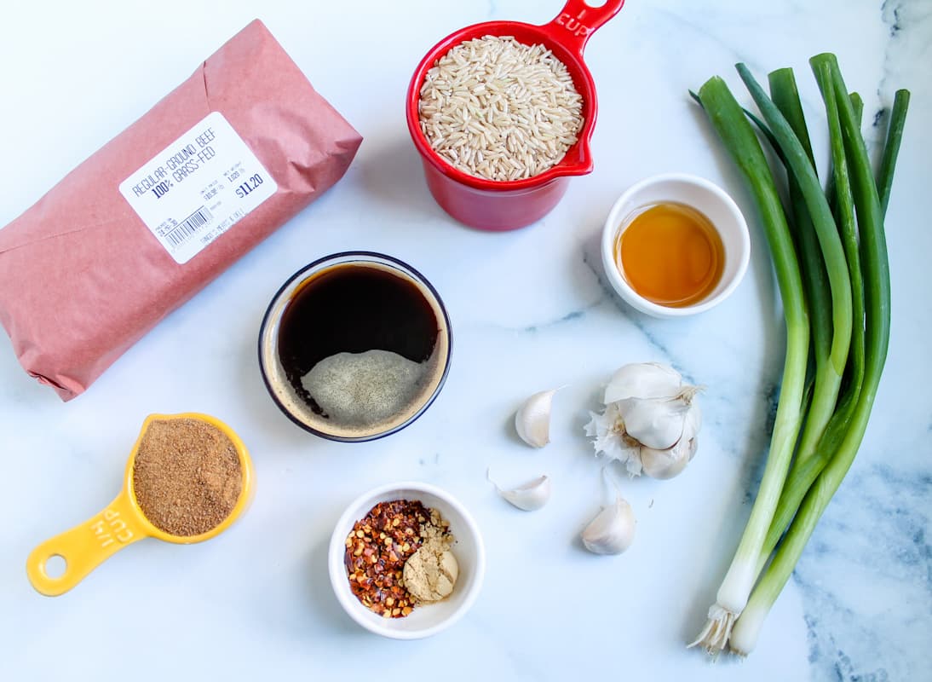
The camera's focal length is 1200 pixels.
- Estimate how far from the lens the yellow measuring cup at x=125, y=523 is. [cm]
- 57.7 centimeters
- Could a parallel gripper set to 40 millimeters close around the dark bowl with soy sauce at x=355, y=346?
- no
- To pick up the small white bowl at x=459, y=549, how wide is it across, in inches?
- 3.0 inches
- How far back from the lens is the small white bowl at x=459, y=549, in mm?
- 598 millimeters
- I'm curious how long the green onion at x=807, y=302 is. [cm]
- 30.1 centimeters
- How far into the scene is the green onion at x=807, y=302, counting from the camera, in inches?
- 24.3 inches
